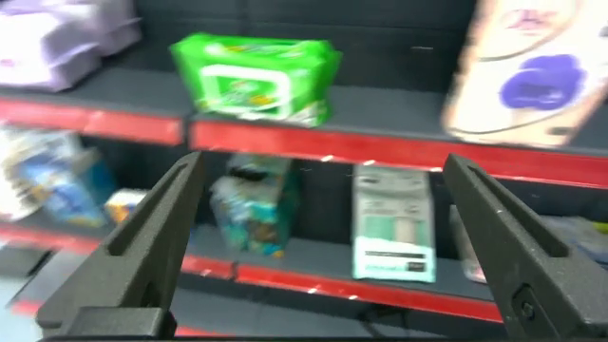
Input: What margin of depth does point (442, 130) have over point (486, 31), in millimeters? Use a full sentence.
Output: How much farther point (442, 130) is than point (486, 31) from the camera: 88 millimetres.
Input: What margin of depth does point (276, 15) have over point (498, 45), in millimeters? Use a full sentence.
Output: How much farther point (276, 15) is than point (498, 45) from the camera: 280 millimetres.
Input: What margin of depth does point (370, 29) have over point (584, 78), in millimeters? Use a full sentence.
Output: How much farther point (370, 29) is than point (584, 78) from the camera: 261 millimetres.
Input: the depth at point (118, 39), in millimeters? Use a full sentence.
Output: Judging by eye, point (118, 39) is 599 millimetres from the camera.
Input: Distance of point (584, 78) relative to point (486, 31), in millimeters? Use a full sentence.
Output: distance from point (486, 31) to point (584, 78) is roughly 115 millimetres
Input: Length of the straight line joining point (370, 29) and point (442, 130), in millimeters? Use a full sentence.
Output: The actual distance between point (370, 29) and point (442, 130) is close to 281 millimetres.
